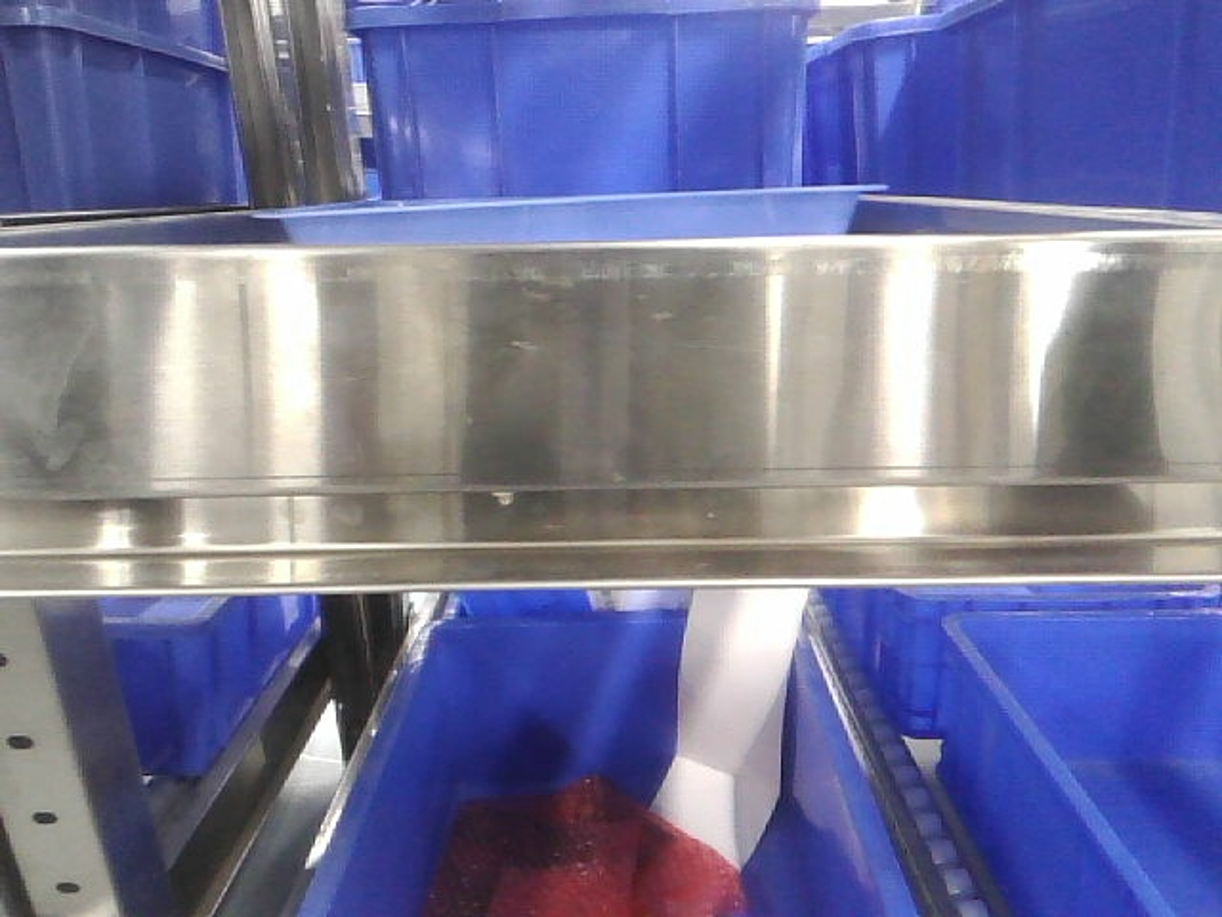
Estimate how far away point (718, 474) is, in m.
0.26
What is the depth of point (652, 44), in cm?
71.3
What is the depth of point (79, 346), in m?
0.26
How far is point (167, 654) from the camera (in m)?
0.91
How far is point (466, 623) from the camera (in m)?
0.89
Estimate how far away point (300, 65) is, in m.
0.98
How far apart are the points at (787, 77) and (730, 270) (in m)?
0.54
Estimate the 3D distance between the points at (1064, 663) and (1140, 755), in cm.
12.4
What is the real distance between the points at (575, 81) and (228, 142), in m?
0.49
